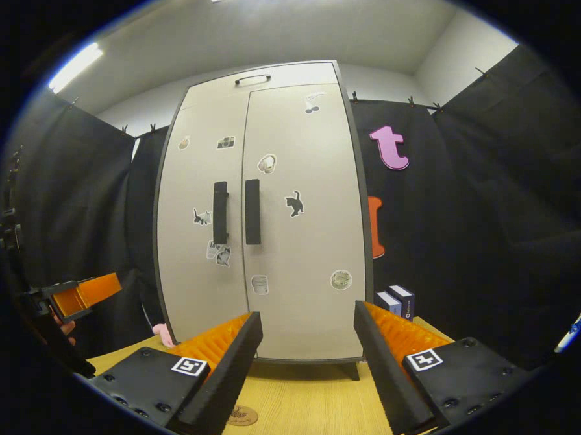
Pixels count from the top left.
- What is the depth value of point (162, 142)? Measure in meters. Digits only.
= 1.056
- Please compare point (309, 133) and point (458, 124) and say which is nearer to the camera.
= point (309, 133)
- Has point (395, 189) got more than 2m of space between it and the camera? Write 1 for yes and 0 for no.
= 0
